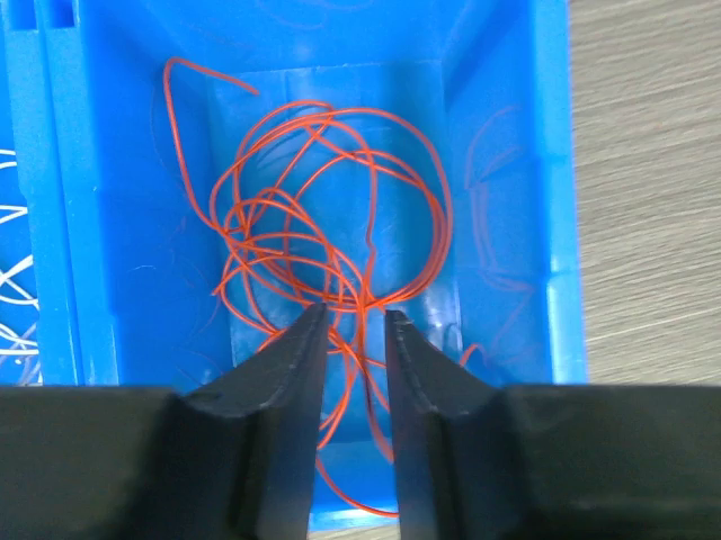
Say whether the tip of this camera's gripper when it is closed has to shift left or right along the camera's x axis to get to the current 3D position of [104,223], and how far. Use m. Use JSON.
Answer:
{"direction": "left", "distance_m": 0.073}

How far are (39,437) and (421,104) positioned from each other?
0.761ft

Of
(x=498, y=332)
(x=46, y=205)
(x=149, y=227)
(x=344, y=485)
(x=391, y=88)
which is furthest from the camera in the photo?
(x=391, y=88)

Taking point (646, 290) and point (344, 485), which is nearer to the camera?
point (344, 485)

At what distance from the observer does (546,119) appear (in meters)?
0.13

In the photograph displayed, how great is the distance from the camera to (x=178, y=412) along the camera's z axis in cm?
3.9

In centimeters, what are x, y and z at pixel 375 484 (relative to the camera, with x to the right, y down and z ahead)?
(0.6, 10.0, 20.4)

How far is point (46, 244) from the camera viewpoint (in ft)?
0.42

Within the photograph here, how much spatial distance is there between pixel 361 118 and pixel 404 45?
0.04 meters

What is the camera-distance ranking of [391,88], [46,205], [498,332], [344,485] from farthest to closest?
[391,88] > [344,485] > [498,332] > [46,205]

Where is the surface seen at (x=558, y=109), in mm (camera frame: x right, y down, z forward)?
(58, -47, 130)

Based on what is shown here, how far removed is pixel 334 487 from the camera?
197 mm

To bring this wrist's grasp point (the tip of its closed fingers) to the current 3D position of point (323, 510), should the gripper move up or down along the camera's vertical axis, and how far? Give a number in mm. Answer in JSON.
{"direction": "down", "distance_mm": 87}

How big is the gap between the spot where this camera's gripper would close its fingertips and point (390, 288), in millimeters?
91

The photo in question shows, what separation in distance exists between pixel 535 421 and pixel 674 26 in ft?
0.98

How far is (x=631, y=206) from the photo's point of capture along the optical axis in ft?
0.80

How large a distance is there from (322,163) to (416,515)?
188 mm

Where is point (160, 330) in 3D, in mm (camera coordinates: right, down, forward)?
(-72, 22, 156)

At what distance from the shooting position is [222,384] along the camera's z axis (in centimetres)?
8.3

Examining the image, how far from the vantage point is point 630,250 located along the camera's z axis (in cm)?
24.6

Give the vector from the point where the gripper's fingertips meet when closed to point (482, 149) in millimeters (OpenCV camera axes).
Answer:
(52, -67, 30)

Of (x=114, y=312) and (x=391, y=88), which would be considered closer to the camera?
(x=114, y=312)

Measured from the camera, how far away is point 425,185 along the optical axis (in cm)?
23.6

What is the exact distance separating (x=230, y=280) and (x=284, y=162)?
2.70 inches

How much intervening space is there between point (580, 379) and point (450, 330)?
0.352ft

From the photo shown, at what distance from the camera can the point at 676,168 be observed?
24.4 centimetres

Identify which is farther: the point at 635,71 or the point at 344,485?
the point at 635,71
